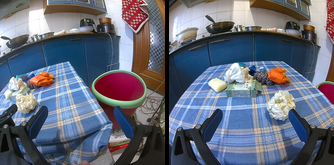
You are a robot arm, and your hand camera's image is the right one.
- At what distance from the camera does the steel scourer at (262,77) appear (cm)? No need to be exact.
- 26 cm
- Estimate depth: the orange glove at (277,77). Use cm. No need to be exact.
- 22 cm
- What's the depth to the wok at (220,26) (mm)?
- 575 mm
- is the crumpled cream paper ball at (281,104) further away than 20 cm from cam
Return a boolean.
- false
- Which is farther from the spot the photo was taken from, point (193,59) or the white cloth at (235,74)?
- point (193,59)
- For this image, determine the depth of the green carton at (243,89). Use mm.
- 215 mm
